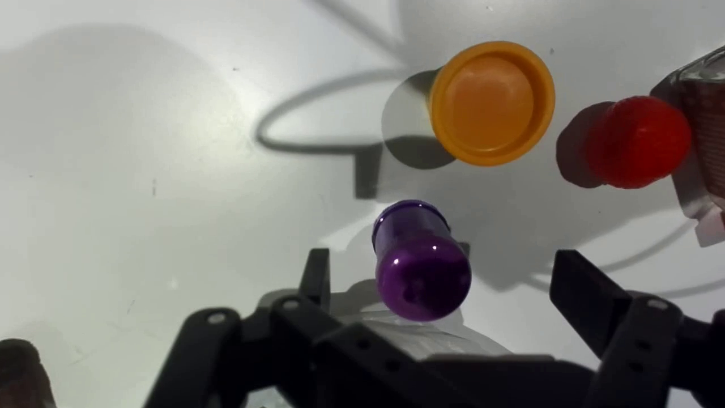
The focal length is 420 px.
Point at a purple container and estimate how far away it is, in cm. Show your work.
Location: (423, 268)
Edge pixels: (377, 264), (466, 255)
Span in the image = sqrt((466 - 377)^2 + (264 - 255)^2) = 89 px
Physical span ≈ 4.2 cm
Depth = focal length * physical span / span in the image = 420 * 4.2 / 89 = 19.8 cm
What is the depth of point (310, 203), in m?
0.242
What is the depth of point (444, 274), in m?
0.193
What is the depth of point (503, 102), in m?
0.176
